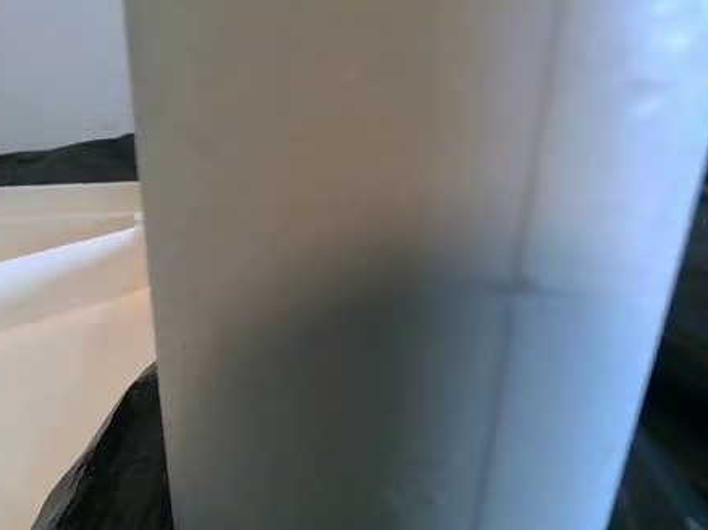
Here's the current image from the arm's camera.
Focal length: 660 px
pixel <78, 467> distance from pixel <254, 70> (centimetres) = 4.5
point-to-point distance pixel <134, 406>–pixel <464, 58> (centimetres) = 4.8
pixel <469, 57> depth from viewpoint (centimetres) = 4.9
